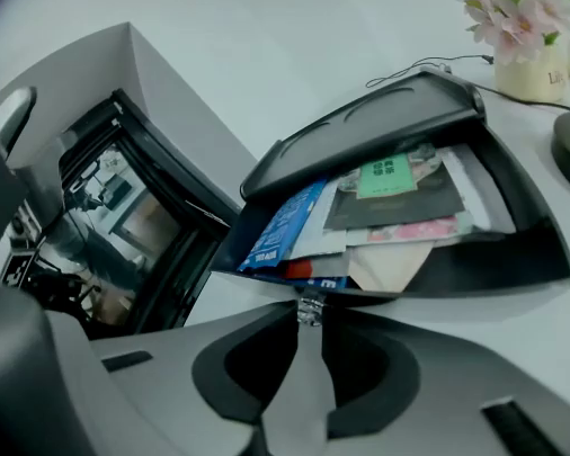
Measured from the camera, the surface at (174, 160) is 531 mm away.
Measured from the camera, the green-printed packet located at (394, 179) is 95 mm away.
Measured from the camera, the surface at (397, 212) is 83 mm away.
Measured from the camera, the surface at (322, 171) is 135 mm away.
